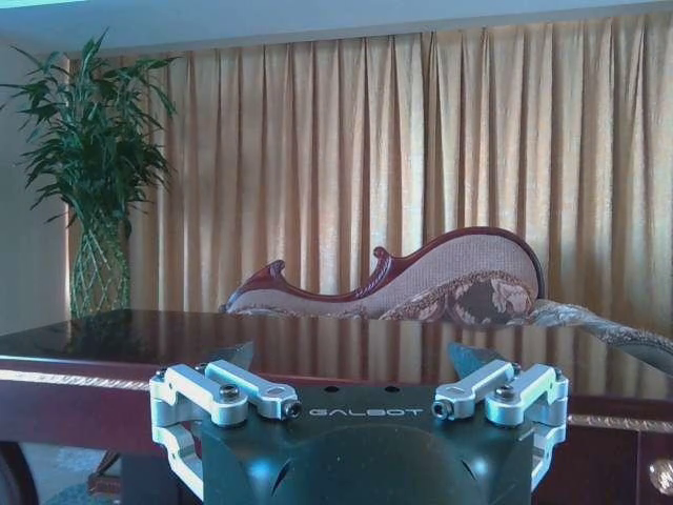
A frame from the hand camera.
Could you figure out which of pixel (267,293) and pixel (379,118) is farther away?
Pixel (379,118)

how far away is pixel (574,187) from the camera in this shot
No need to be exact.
Roughly 2.5 m

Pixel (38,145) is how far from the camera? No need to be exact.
Roughly 2.8 m

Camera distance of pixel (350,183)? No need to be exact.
Roughly 2.7 m

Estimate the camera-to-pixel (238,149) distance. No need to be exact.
Roughly 2.9 m

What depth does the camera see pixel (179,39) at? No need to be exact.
Roughly 2.6 m

